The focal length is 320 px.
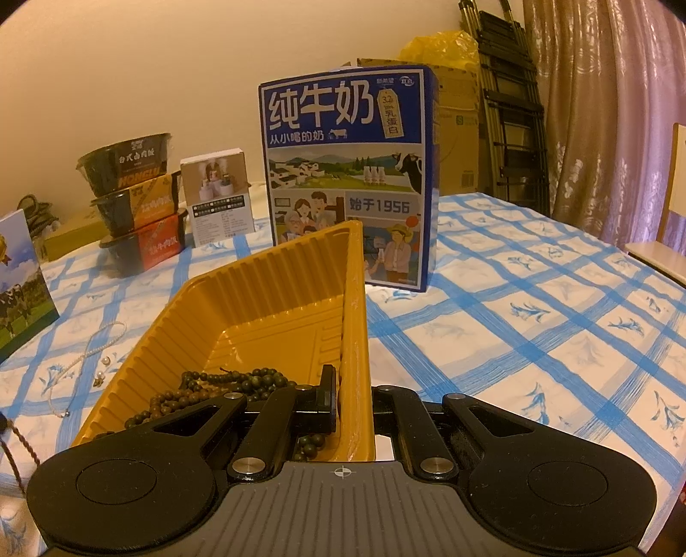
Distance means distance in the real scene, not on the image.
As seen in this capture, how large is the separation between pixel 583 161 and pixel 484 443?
1.735 m

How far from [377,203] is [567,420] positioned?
1.010ft

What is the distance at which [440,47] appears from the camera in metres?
0.906

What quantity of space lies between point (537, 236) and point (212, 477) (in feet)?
2.284

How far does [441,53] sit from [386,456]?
1.299 metres

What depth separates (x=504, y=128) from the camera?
1239 mm

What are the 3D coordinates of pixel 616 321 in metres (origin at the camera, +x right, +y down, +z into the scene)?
(0.358, 0.033, 0.304)

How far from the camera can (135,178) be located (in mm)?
477

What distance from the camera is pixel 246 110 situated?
1.027m

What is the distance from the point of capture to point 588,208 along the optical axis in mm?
1235

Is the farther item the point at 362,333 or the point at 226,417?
the point at 362,333

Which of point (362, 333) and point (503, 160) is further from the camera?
point (503, 160)

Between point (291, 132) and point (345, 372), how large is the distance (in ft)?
1.153

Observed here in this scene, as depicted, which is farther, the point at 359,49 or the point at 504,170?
the point at 504,170

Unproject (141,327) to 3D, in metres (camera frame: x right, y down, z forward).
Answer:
(-0.263, 0.041, 0.359)

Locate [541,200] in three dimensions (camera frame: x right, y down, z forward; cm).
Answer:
(110.2, -53.2, 147.5)

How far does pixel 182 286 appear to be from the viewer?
0.303 metres

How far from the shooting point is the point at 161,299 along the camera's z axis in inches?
16.59

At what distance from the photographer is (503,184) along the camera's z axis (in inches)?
52.48

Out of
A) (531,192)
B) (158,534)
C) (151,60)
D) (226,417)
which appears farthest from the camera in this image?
(531,192)

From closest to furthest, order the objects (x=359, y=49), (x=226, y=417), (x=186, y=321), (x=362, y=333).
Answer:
(x=226, y=417) → (x=362, y=333) → (x=186, y=321) → (x=359, y=49)

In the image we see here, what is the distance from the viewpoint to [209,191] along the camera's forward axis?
1.887ft

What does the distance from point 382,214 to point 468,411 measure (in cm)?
32.7
